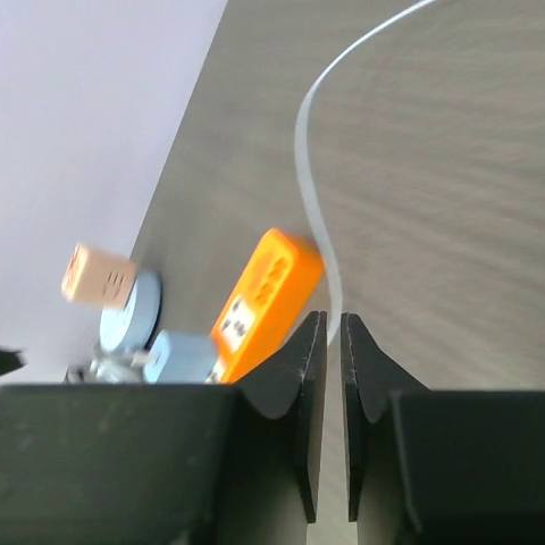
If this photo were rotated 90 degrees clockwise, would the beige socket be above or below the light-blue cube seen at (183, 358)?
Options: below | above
above

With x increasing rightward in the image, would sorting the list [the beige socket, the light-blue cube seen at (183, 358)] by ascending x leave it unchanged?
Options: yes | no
yes

